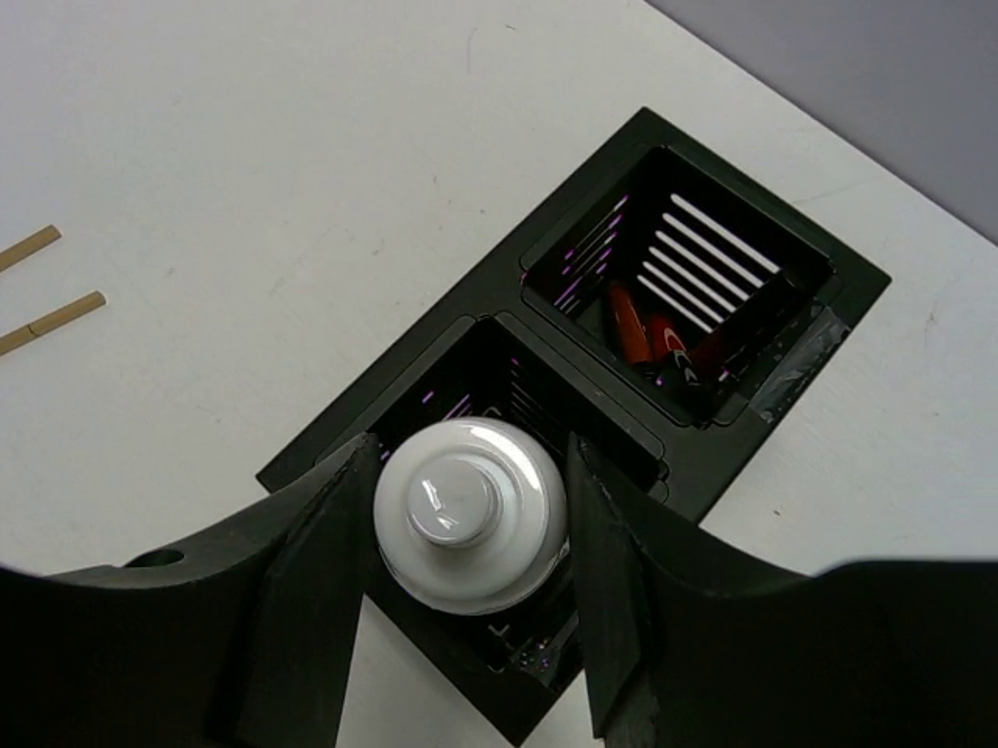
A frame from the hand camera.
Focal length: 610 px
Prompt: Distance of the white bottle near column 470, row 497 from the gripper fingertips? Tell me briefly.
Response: 2.3 cm away.

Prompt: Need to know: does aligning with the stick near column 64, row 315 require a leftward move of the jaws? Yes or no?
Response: yes

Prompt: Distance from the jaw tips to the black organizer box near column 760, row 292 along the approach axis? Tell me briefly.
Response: About 8.6 cm along the axis.

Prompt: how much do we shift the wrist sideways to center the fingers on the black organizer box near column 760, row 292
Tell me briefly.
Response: Close to 10.1 cm to the right.

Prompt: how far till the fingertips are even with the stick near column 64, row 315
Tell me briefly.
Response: Estimated 16.1 cm.

